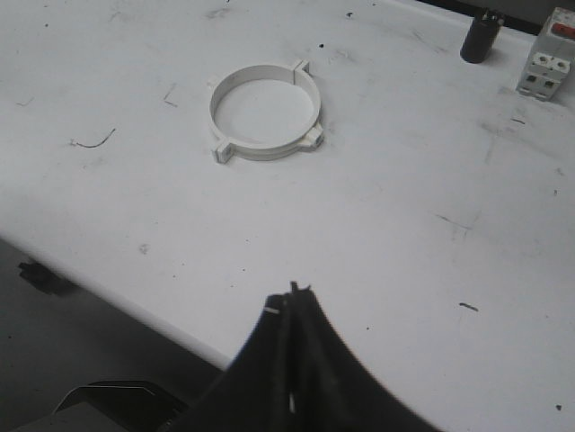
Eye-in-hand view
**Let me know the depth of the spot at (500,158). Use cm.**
44.7 centimeters

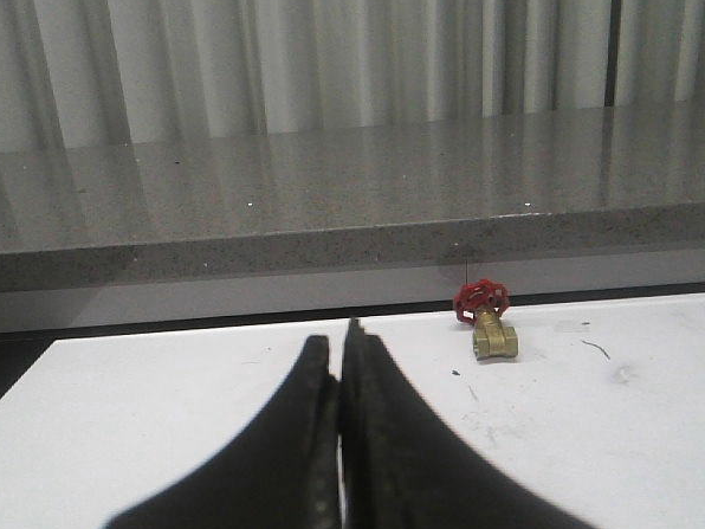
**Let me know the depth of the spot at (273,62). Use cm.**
110.3 centimeters

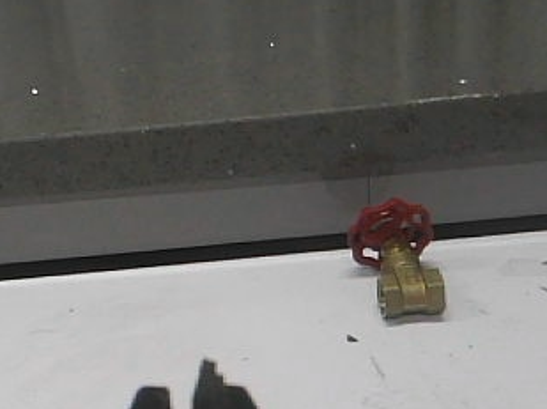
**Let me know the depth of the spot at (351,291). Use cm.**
52.7 centimeters

